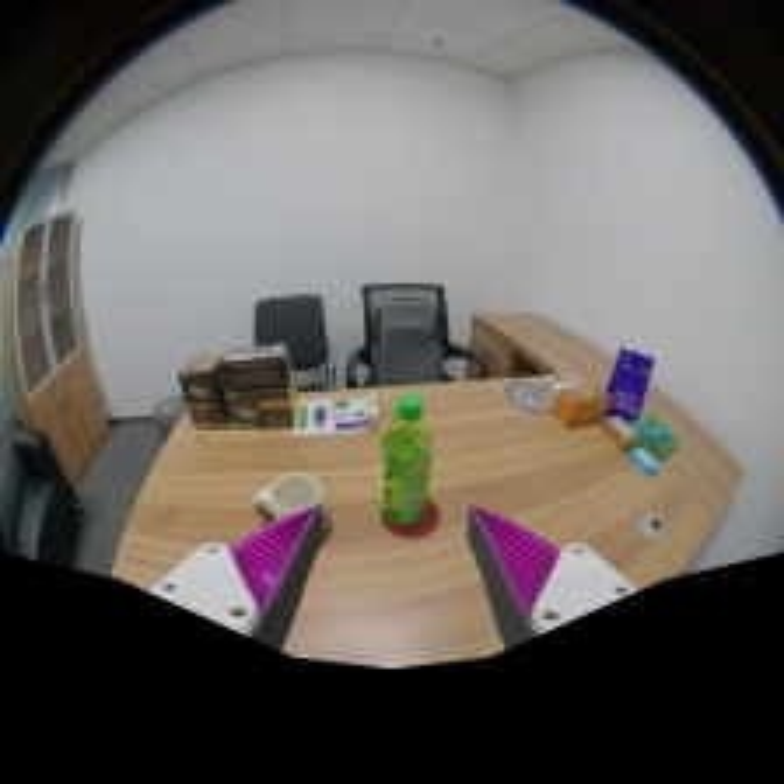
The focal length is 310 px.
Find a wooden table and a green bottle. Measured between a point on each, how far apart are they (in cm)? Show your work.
Wooden table: pixel (386, 603), depth ≈ 31.0 cm
Green bottle: pixel (407, 467), depth ≈ 36.7 cm
Gap across the image ≈ 17.2 cm
Depth gap = 36.7 − 31.0 = 5.7 cm
Distance = √(gap across the image² + depth gap²) = √(17.2² + 5.7²) = 18.1 cm
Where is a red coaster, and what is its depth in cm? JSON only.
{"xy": [418, 530], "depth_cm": 41.4}
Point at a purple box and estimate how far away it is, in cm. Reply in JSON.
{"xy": [628, 383], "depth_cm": 62.0}
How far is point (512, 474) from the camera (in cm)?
51.9
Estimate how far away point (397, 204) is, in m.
1.529
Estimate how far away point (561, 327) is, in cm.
144.7
